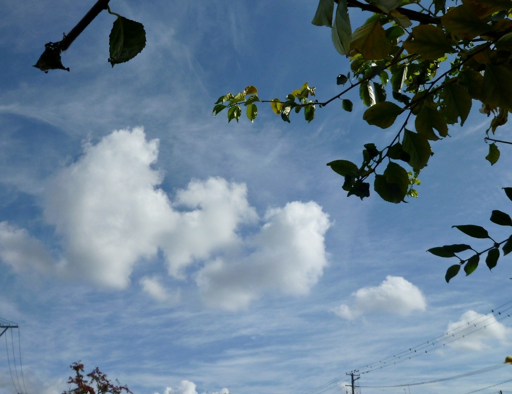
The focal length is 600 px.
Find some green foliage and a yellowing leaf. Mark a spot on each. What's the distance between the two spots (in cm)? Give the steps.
Green foliage: pixel (125, 39), depth: about 68.7 cm
Yellowing leaf: pixel (429, 42), depth: about 96.2 cm
Difference across the image: about 43.1 cm
Depth difference = 96.2 - 68.7 = 27.5 cm
Straight-line distance = sqrt(difference across the image^2 + depth difference^2) = sqrt(43.1^2 + 27.5^2) = 51.1 cm
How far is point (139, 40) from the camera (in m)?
0.689
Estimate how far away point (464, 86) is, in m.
1.066
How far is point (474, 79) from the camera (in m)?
1.051
